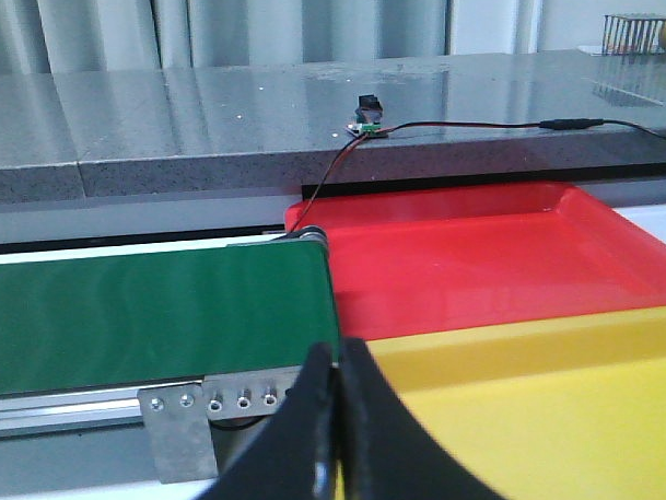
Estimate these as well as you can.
> In terms of distance to the camera, which is greater: the spot at (353, 305) or the spot at (448, 61)?
The spot at (448, 61) is more distant.
> Which object, the spot at (556, 471) or the spot at (69, 297), has more distance to the camera?
Farther: the spot at (69, 297)
> If you measured straight from the spot at (353, 305) to the spot at (364, 24) with a ruler, what would you get in centimeters?
My estimate is 86.2 cm.
> Tell me the distance from the camera to the spot at (187, 479). In centimeters, please.
The spot at (187, 479) sits about 31.5 cm away.
> Estimate depth: the spot at (249, 54). In centimeters, please.
Looks like 114.9 cm.
> Is the camera more than 250 cm away from the spot at (364, 24)? Write 1 for yes and 0 for no.
0
